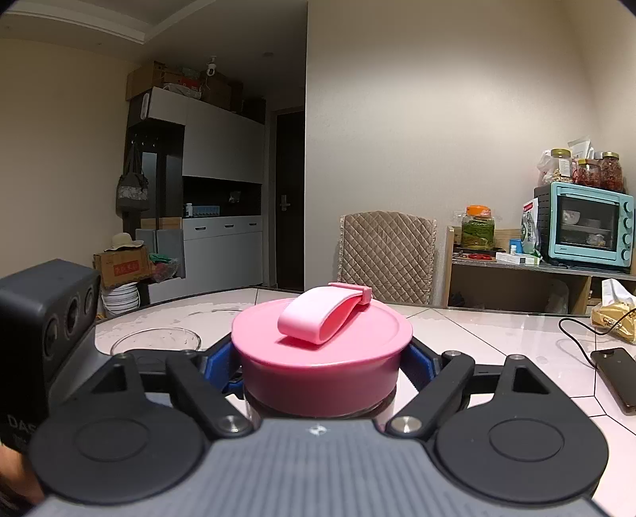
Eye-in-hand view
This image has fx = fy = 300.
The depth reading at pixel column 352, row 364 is 4.2 in.
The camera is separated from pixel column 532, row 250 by 36.9 in.
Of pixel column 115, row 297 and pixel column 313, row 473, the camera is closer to pixel column 313, row 473.
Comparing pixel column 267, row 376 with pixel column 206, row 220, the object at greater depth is pixel column 206, row 220.
